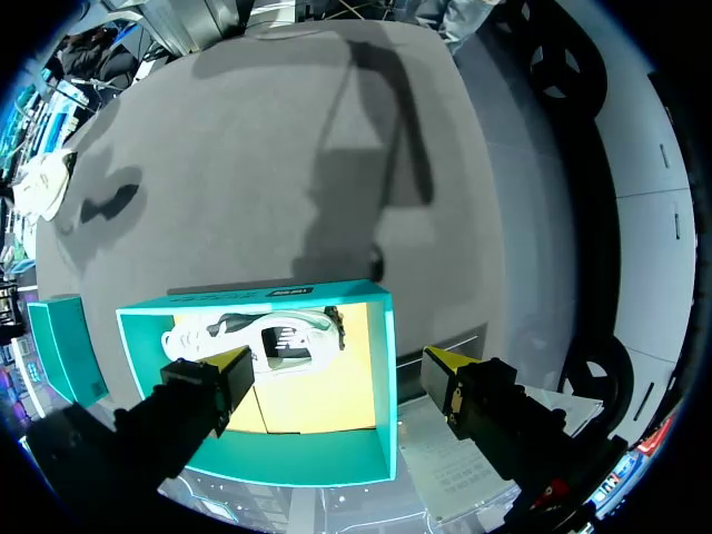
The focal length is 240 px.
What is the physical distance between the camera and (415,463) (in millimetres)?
194

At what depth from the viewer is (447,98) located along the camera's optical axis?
1.181 ft

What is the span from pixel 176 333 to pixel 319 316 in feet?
0.784

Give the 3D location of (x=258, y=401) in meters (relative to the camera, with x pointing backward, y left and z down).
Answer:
(-0.357, 0.164, 0.246)

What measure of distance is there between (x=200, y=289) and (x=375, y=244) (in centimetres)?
30.4

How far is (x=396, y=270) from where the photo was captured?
367 mm

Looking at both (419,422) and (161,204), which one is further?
(161,204)

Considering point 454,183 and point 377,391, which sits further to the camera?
point 454,183

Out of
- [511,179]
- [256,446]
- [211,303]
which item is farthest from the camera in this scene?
[511,179]

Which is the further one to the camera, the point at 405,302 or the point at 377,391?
the point at 405,302

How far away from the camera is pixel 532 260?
392 millimetres

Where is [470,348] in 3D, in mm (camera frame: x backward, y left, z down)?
(-386, -231, 157)

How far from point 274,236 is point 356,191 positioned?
0.146m

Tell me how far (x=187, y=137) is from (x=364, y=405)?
0.609 metres

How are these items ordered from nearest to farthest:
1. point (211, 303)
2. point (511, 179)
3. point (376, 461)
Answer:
point (211, 303) < point (376, 461) < point (511, 179)

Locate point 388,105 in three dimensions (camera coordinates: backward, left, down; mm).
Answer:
(-353, -74, -294)

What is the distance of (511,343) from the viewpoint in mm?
396

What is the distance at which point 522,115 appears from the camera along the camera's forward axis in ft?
1.234

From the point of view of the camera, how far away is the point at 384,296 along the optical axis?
226mm

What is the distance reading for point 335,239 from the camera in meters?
0.358

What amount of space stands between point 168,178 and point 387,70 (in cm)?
48.0

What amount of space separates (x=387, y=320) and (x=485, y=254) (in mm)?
269

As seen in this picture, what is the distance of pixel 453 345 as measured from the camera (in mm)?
382
